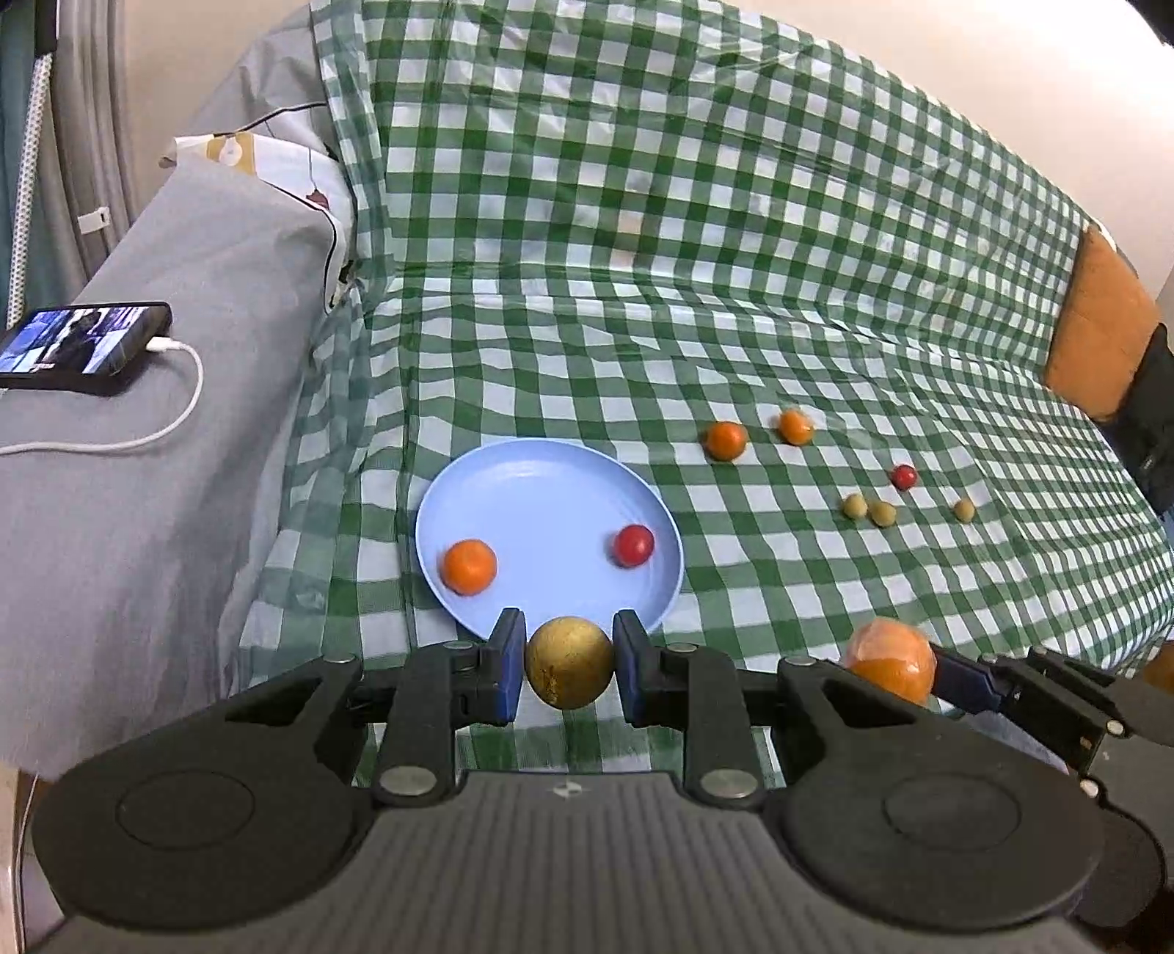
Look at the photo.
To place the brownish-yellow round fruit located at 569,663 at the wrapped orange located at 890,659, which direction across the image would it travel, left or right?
Right.
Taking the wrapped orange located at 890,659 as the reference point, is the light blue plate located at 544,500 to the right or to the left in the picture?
Left.
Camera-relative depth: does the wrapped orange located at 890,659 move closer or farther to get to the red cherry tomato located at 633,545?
Farther.
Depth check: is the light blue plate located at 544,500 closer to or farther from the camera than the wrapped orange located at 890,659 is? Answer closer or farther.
Farther.
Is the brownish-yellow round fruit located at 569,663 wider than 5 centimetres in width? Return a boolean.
False
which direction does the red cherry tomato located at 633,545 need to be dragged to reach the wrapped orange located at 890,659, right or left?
Right.
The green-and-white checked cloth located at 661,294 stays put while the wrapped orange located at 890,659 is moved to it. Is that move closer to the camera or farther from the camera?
Farther.
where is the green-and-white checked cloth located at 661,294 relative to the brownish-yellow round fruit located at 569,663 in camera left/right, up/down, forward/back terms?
Right 12 centimetres, up 30 centimetres, forward 56 centimetres.
